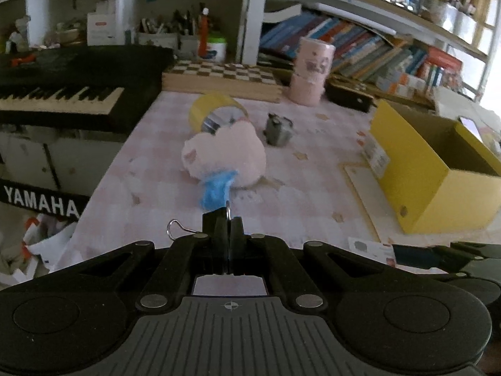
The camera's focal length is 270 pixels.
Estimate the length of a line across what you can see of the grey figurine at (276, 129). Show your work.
True size ≈ 4.8 cm
Endpoints: (266, 127), (292, 134)
Apparent size = √((292 - 266)² + (134 - 127)²) = 27 px
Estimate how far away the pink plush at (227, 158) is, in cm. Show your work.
True size ≈ 9.9 cm
Endpoints: (188, 171), (263, 147)
Apparent size = √((263 - 188)² + (171 - 147)²) = 79 px
Depth = focal length · true size / apparent size = 270 · 9.9 / 79 = 33.8 cm
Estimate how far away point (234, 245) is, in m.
0.103
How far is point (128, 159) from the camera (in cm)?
37.8
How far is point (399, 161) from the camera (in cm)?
34.6
